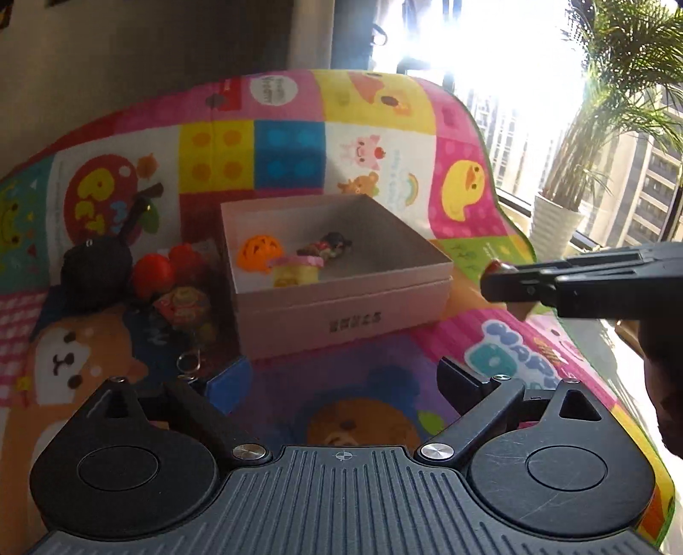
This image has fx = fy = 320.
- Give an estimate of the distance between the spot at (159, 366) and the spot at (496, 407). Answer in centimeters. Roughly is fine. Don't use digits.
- Twenty-five centimetres.
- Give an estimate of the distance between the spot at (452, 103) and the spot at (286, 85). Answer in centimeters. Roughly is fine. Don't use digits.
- Thirty-one centimetres.
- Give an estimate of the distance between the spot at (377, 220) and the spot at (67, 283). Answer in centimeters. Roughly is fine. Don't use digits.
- Thirty-seven centimetres.
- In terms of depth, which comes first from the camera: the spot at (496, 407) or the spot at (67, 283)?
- The spot at (496, 407).
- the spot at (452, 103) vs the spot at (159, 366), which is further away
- The spot at (452, 103).
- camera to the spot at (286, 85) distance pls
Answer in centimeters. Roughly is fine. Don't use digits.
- Forty centimetres.
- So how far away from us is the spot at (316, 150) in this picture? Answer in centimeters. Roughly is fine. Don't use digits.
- Forty-one centimetres.
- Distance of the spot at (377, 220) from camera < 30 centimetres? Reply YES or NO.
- NO.
